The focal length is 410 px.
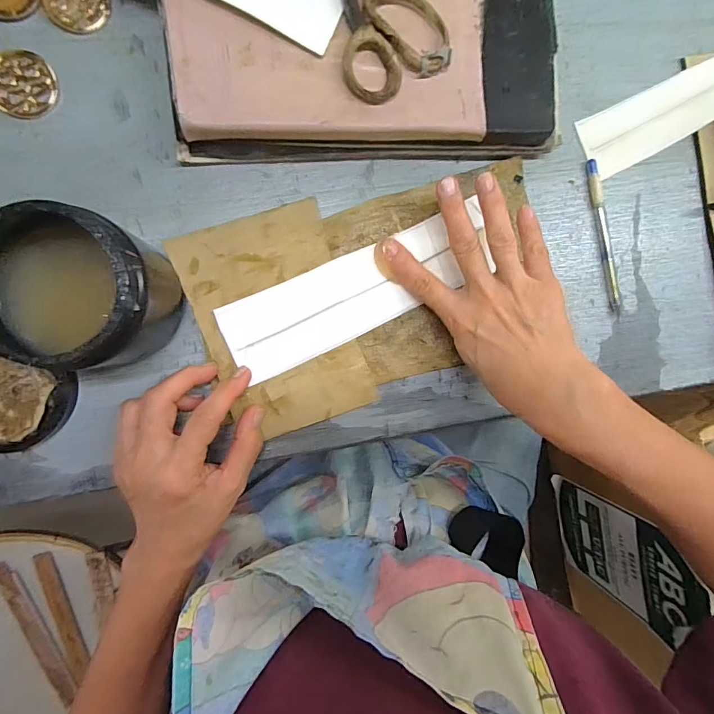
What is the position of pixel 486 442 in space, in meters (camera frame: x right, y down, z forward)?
(0.159, 0.105, 0.503)

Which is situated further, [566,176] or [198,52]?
[566,176]

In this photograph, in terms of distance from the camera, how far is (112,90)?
31.3 cm

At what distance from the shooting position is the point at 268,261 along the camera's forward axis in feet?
1.054

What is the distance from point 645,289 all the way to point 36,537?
73.6 cm

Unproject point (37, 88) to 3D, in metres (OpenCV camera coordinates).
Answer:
(-0.237, -0.199, 0.304)

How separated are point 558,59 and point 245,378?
38.7 cm

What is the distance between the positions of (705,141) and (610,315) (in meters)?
0.188

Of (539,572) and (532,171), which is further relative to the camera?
(539,572)

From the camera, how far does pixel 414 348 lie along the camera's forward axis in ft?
1.147

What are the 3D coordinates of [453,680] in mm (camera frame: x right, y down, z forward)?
(49, 162, 206)

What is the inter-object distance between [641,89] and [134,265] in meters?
0.453

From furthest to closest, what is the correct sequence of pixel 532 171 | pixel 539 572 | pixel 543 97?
pixel 539 572 > pixel 532 171 > pixel 543 97

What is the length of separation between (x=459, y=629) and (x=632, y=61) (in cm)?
48.6

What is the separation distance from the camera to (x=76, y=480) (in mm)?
315

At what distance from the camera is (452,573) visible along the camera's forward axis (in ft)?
0.849

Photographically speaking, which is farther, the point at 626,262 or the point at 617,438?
the point at 626,262

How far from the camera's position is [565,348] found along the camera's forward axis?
277mm

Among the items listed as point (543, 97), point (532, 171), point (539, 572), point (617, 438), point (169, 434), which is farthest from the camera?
point (539, 572)

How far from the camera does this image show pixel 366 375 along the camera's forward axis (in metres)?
0.339

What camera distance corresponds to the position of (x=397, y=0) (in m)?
0.291

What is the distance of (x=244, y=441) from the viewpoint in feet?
1.009

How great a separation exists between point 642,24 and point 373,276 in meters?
0.344
